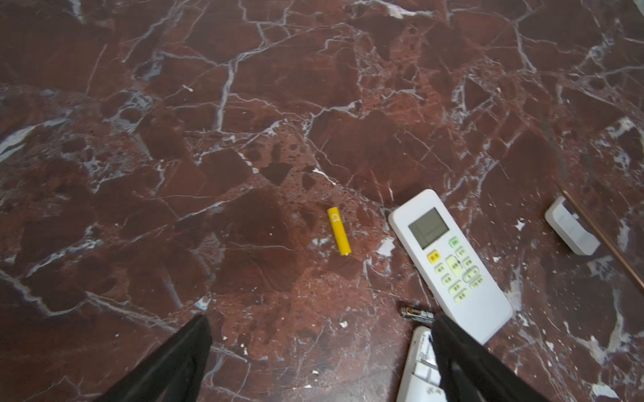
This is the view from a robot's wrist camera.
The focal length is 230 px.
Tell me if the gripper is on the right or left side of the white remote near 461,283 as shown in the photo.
left
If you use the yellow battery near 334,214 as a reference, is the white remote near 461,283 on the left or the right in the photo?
right
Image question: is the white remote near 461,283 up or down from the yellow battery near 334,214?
down
